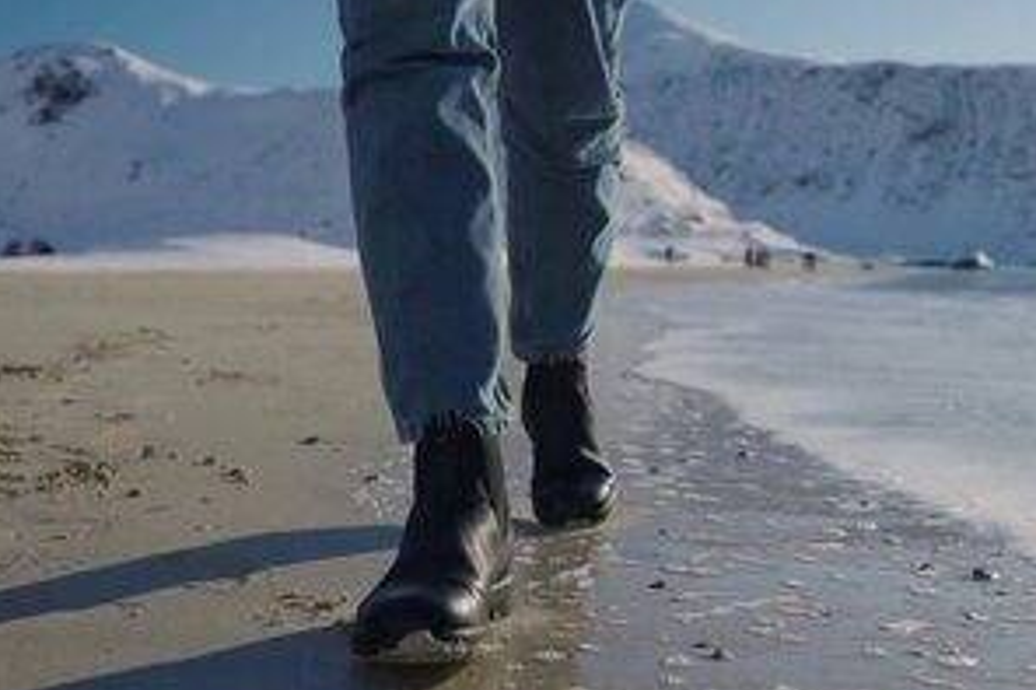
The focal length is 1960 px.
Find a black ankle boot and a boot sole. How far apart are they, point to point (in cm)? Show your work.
Black ankle boot: at (442, 555), depth ≈ 166.9 cm
Boot sole: at (442, 642), depth ≈ 157.1 cm
Gap across the image ≈ 6.2 cm
Depth gap = 166.9 - 157.1 = 9.8 cm
Total distance = √(gap across the image² + depth gap²) = √(6.2² + 9.8²) = 11.6 cm
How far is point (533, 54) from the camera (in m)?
2.267
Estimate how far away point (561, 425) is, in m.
2.363
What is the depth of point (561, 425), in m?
2.363
